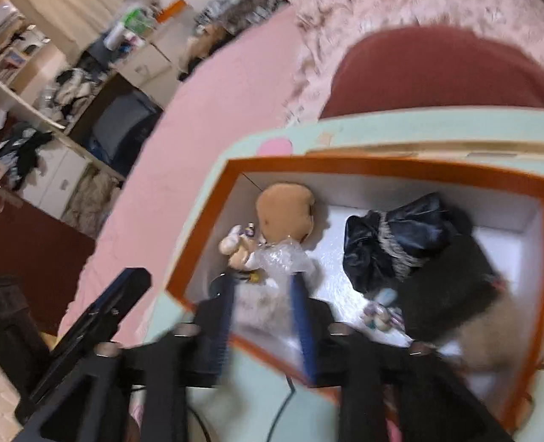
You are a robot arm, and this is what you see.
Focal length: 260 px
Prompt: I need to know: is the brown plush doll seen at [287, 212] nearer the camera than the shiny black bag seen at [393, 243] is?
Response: No.

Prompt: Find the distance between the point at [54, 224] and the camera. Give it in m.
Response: ~1.162m.

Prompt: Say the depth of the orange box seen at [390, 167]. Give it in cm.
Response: ~14.5cm.

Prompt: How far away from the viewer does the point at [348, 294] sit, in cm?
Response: ~18.4cm.

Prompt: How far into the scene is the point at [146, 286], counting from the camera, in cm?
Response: ~16.7cm.

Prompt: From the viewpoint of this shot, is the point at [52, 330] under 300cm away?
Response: Yes.

